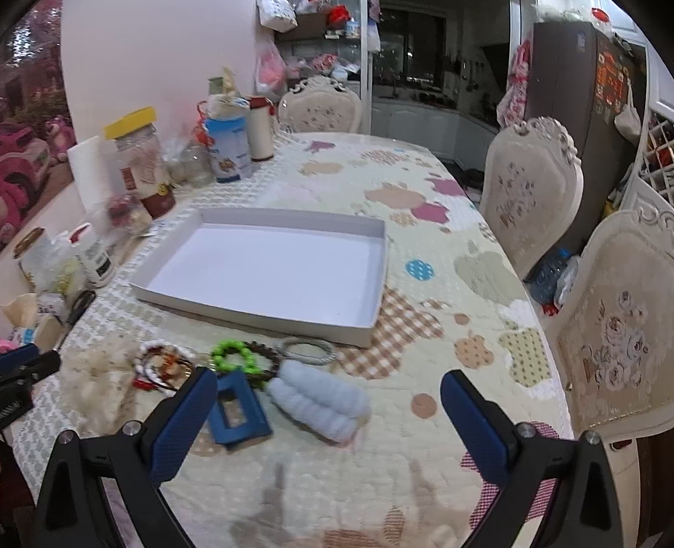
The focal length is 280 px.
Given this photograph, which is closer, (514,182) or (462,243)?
(462,243)

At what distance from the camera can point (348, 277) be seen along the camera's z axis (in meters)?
0.357

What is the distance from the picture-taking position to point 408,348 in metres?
0.277

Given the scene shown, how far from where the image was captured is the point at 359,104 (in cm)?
139.8

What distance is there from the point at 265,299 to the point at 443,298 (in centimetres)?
22.5

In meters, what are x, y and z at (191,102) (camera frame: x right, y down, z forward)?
(-0.503, -0.623, 0.728)

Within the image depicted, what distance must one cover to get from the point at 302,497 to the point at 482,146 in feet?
9.584

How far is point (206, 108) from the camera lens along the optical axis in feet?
1.638

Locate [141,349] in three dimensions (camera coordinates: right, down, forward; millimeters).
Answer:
(-230, 85, 252)

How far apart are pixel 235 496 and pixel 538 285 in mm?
1813

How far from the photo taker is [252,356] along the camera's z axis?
257mm

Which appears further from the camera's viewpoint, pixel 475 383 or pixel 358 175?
pixel 358 175

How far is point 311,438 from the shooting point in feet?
0.676

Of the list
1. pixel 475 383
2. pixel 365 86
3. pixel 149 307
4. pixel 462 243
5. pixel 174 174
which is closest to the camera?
pixel 475 383

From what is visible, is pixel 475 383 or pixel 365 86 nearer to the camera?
pixel 475 383

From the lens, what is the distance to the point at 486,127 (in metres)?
2.078

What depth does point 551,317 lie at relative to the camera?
1247 millimetres

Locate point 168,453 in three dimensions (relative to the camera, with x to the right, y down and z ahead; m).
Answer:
(-0.051, 0.054, 0.058)

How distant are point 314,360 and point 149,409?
7.45 inches

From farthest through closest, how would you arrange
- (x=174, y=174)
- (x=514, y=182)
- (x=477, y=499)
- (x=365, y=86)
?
(x=365, y=86) → (x=514, y=182) → (x=174, y=174) → (x=477, y=499)

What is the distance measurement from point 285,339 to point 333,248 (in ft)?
0.559

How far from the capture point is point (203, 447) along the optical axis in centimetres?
19.0

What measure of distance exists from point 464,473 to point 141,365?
1.153 feet
